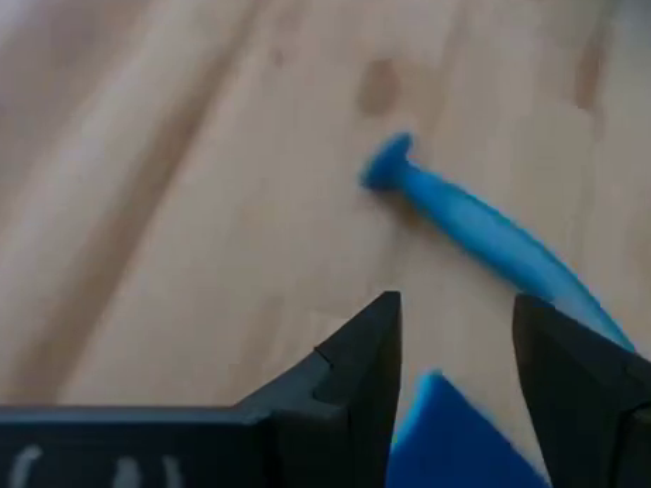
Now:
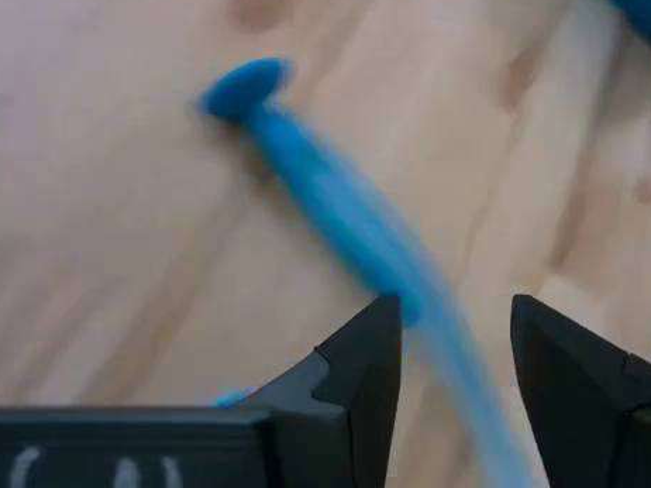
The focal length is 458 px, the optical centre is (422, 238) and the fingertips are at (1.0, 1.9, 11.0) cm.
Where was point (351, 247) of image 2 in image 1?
[487, 254]
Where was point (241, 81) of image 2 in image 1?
[382, 155]
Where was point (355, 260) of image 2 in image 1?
[492, 263]
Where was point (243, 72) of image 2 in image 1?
[382, 149]
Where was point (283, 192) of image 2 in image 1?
[430, 226]
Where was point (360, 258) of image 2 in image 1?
[494, 261]
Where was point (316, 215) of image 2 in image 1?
[457, 234]
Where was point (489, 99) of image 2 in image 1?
[567, 105]
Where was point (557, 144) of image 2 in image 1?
[639, 124]
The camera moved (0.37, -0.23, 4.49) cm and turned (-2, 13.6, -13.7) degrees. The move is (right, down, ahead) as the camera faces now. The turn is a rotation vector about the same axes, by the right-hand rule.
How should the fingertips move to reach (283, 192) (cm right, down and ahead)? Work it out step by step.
Match in image 1: (430, 226)
Lens distortion: small
Without the rotation = (430, 226) rotated by (2, -13.6, 13.7) degrees = (325, 199)
Parallax in x = 325 − 283 = 42 px
Pixels from centre = 325 − 422 = -97 px
Depth = (focal length × move right − pixels from centre × move ahead) / parallax = (458 × 0.37 − (-97) × 4.49) / 42 = (169.46 − (-435.53)) / 42 = 604.99 / 42 = 14.4 cm
Right of the camera = (x − centre x) × depth / focal length = (283 − 422) × 14.4 / 458 = -4.4 cm
Down from the camera = (y − centre y) × depth / focal length = (192 − 238) × 14.4 / 458 = -1.4 cm
Offset = (right, down, depth) − fingertips = (-4.4, -1.4, 14.4) − (1.0, 1.9, 11.0) = (-5.4, -3.3, 3.4) cm
Between the fingers? no
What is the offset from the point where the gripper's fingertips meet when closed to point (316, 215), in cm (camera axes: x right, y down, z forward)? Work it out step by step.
Match in image 1: (457, 234)
Lens distortion: small
Without the rotation = (457, 234) rotated by (2, -13.6, 13.7) degrees = (350, 213)
Parallax in x = 350 − 316 = 34 px
Pixels from centre = 350 − 422 = -72 px
Depth = (focal length × move right − pixels from centre × move ahead) / parallax = (458 × 0.37 − (-72) × 4.49) / 34 = (169.46 − (-323.28)) / 34 = 492.74 / 34 = 14.5 cm
Right of the camera = (x − centre x) × depth / focal length = (316 − 422) × 14.5 / 458 = -3.4 cm
Down from the camera = (y − centre y) × depth / focal length = (215 − 238) × 14.5 / 458 = -0.7 cm
Offset = (right, down, depth) − fingertips = (-3.4, -0.7, 14.5) − (1.0, 1.9, 11.0) = (-4.4, -2.6, 3.5) cm
Between the fingers? no
